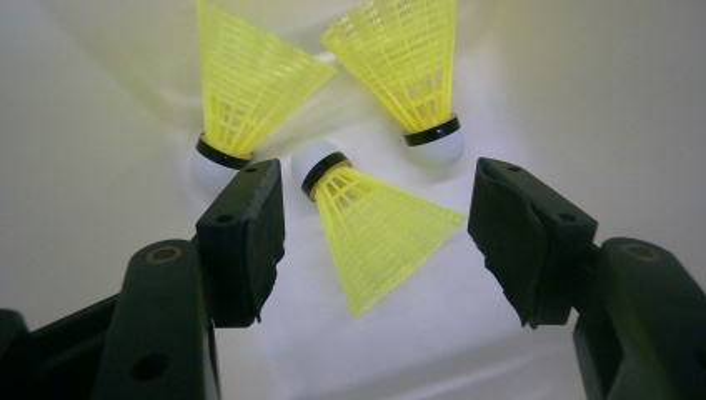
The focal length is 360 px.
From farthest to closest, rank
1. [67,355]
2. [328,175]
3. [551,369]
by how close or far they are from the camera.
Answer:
[551,369] > [328,175] > [67,355]

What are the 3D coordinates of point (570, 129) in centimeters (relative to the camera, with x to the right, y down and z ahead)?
(12.1, -3.9, 19.8)

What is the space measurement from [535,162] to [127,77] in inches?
8.93

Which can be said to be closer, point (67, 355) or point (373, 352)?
point (67, 355)

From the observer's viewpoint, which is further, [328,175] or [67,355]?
[328,175]

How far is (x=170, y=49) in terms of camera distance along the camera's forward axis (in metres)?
0.193

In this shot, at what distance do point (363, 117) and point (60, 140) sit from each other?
164 millimetres

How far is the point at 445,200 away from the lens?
0.627ft

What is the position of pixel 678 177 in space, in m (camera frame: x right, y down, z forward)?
(0.181, -0.012, 0.198)

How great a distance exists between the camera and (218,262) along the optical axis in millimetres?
76

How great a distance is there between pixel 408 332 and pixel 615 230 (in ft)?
0.417

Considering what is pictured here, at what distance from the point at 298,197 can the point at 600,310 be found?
145mm

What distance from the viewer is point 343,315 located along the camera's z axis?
0.190 m

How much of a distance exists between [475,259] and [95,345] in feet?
0.554

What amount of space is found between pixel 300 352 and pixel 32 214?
163 millimetres

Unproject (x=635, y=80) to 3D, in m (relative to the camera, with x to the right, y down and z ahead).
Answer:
(0.158, -0.066, 0.199)

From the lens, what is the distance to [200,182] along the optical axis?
18.0 centimetres

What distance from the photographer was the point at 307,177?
0.159 m

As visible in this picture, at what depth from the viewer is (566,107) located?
19.9 centimetres

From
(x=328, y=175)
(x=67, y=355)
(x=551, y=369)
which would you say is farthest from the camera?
(x=551, y=369)

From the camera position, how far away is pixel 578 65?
19.9 centimetres

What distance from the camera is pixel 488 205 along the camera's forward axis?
99 millimetres

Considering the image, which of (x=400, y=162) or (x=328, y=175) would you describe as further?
(x=400, y=162)
